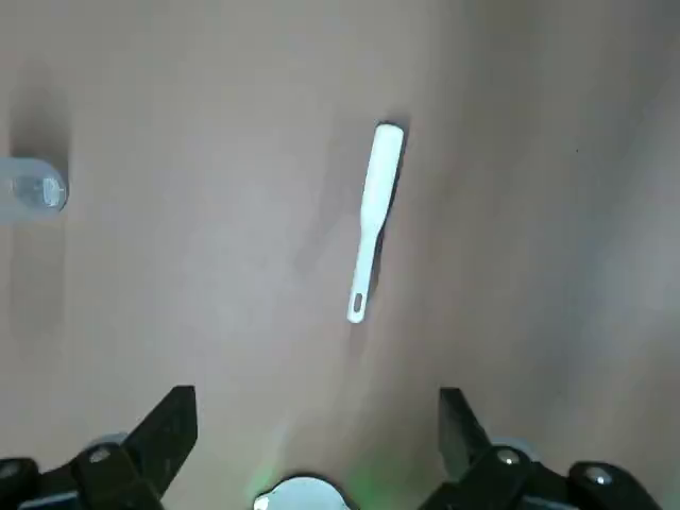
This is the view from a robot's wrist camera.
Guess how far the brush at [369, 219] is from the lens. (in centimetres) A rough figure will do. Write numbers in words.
fifty-eight centimetres
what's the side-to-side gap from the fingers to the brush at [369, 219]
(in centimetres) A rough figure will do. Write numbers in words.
right by four centimetres
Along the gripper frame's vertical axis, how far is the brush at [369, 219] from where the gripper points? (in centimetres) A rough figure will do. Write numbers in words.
up by five centimetres
